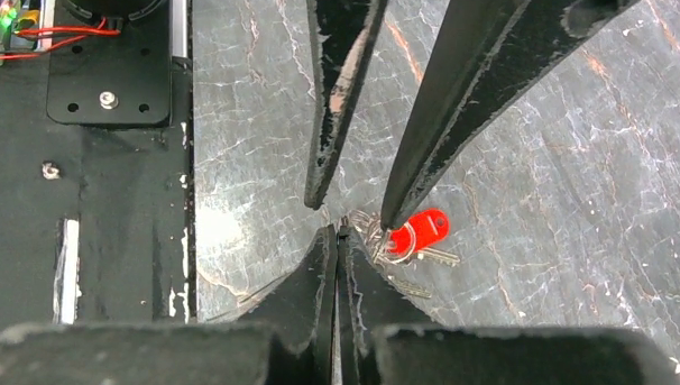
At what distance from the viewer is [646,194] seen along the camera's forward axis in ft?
1.259

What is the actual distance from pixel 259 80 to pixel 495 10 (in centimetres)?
25.6

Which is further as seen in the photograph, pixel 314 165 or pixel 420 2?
pixel 420 2

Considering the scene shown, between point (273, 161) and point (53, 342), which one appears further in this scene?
point (273, 161)

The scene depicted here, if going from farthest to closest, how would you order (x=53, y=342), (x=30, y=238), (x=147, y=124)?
(x=147, y=124), (x=30, y=238), (x=53, y=342)

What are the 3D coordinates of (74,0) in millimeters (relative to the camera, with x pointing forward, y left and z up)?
(291, 161, 117)

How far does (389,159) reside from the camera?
33.9 centimetres

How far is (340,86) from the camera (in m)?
0.105

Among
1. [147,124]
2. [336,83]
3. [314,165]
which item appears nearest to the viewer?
[336,83]

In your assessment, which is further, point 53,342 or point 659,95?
point 659,95

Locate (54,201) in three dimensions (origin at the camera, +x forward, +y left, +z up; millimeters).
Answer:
(276, 163, -5)

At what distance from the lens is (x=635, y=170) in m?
0.388

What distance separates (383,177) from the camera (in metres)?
0.334

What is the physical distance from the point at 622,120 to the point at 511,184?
0.426ft

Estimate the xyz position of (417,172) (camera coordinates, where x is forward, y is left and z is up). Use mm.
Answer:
(124, -20, 5)

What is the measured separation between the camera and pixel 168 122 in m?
0.307

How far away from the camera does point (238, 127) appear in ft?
1.049

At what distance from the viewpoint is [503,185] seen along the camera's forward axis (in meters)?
0.355

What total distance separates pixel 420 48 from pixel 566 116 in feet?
0.429

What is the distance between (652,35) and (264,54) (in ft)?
1.174

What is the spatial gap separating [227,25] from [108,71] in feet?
0.285

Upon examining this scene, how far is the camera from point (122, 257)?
0.279 metres

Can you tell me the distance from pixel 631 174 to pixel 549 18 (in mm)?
358
